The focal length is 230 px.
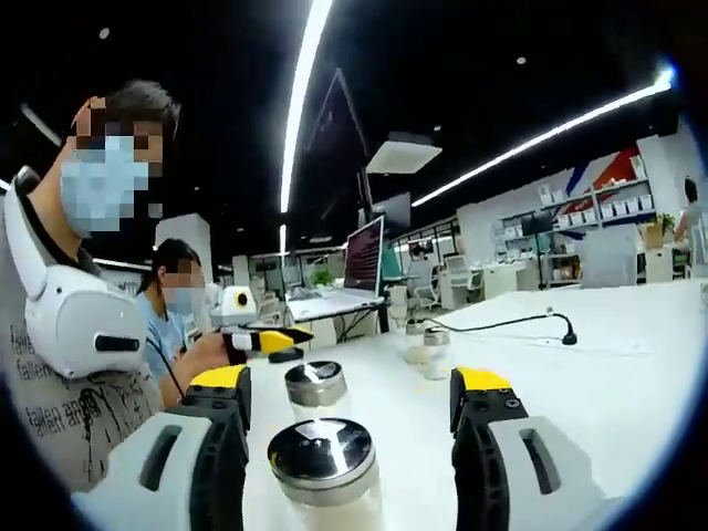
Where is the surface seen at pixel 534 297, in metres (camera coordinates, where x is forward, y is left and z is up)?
(0.782, -0.802, -0.143)

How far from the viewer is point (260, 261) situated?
5157mm

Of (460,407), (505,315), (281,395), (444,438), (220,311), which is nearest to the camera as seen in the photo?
(460,407)

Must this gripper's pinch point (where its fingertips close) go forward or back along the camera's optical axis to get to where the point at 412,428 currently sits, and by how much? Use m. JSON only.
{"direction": "forward", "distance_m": 0.123}

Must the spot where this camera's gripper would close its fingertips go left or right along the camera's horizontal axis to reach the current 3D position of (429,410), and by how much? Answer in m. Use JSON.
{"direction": "right", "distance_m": 0.105}

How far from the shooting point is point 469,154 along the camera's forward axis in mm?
3345

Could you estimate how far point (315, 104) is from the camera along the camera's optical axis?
7.110 ft

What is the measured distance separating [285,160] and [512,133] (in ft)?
11.563

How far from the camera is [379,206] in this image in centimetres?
217.6

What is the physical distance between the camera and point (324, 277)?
336.8 cm

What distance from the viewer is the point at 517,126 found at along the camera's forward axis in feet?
7.885

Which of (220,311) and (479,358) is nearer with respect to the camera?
(220,311)

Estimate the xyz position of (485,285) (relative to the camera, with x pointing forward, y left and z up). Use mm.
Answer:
(3114, -2023, -326)

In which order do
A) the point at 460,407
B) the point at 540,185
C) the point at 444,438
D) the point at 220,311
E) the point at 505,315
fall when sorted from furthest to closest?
the point at 540,185 > the point at 505,315 > the point at 220,311 > the point at 444,438 > the point at 460,407

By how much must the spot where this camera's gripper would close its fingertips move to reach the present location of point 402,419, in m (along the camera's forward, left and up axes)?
(0.149, -0.062, -0.169)

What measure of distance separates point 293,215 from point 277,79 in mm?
3775

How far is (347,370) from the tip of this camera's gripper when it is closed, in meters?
0.424

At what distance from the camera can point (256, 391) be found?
16.29 inches

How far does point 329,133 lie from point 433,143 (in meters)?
2.750

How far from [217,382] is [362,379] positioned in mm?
414

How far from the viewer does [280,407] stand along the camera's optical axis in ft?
1.140

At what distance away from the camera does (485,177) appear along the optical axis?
4.220m

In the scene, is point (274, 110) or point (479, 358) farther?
point (274, 110)

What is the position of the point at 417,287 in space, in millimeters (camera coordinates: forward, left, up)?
(2841, -829, -284)

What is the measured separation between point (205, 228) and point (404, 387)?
5522 millimetres

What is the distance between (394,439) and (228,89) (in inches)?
108.71

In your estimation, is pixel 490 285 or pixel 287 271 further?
pixel 287 271
